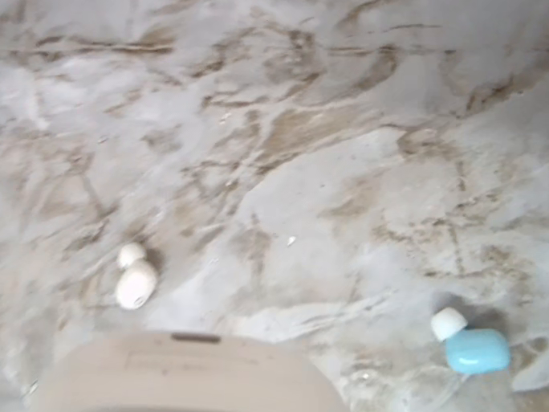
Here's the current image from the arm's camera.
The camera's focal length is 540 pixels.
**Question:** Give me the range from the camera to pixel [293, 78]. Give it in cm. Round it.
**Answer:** 24 cm or so.

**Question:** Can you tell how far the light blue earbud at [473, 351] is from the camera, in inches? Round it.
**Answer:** Roughly 8 in.

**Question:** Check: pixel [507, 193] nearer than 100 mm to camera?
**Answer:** no

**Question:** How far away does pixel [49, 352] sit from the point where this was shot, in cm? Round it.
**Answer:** Around 27 cm.

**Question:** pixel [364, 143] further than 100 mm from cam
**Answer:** yes

